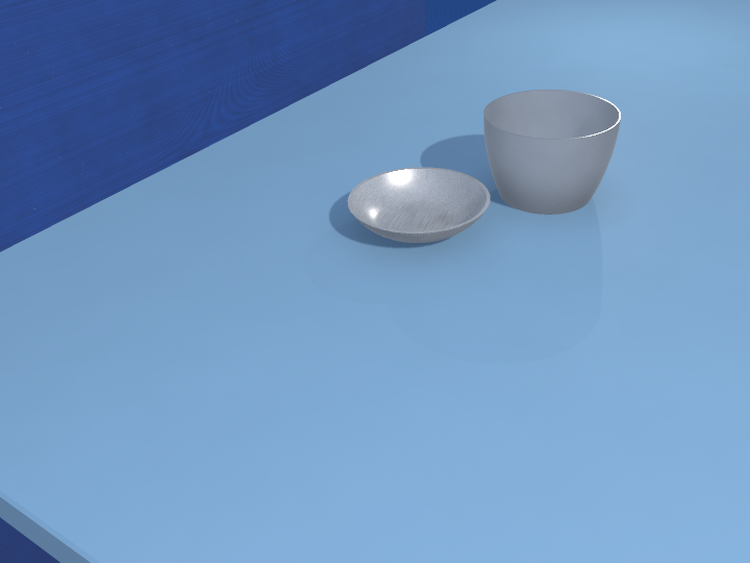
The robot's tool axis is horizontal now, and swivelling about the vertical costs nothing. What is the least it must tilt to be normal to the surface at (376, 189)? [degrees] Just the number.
40
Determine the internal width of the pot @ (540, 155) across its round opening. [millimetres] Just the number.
106
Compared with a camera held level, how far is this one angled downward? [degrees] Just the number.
34
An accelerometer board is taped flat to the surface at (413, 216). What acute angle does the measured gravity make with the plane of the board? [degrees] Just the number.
90
